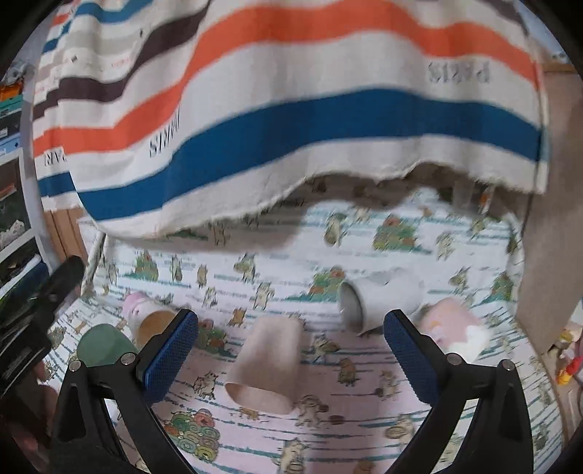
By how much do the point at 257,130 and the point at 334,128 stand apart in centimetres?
10.1

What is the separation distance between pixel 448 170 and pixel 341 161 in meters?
0.328

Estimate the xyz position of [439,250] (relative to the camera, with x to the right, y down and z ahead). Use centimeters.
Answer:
(25.2, 0.7, 32.3)

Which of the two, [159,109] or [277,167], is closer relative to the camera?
[277,167]

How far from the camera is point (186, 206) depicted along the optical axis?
0.258 meters

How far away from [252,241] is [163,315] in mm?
188

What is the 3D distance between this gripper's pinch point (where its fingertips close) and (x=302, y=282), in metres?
0.255

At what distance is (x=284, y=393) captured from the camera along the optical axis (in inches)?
6.75

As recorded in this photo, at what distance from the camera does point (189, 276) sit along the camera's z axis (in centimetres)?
40.7

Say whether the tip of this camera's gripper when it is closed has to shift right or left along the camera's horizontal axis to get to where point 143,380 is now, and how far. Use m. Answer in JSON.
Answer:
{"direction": "left", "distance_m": 0.053}

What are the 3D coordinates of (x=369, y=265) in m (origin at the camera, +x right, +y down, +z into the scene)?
(0.128, 0.032, 0.354)

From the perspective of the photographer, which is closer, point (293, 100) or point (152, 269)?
point (293, 100)

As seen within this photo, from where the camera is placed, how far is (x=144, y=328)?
231 mm

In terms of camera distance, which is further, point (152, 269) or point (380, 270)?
point (152, 269)

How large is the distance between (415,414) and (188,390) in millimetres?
279

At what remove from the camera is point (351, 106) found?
222 mm

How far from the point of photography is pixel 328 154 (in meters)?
0.271

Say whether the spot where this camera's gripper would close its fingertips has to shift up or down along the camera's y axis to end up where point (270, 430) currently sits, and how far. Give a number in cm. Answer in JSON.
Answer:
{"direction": "down", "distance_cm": 16.3}

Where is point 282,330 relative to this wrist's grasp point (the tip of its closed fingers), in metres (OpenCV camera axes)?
(-0.012, 0.059, 0.112)

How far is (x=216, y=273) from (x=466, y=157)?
0.468 m

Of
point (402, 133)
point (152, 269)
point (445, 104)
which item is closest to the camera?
point (402, 133)

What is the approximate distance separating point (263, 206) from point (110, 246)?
42.1cm

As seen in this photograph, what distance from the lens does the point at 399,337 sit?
0.088m

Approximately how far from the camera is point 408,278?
29.6 cm

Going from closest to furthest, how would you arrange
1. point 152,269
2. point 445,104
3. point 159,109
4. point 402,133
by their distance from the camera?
1. point 402,133
2. point 445,104
3. point 159,109
4. point 152,269

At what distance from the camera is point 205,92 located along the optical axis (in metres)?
0.192

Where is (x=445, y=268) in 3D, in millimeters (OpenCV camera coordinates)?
(271, 39, 328)
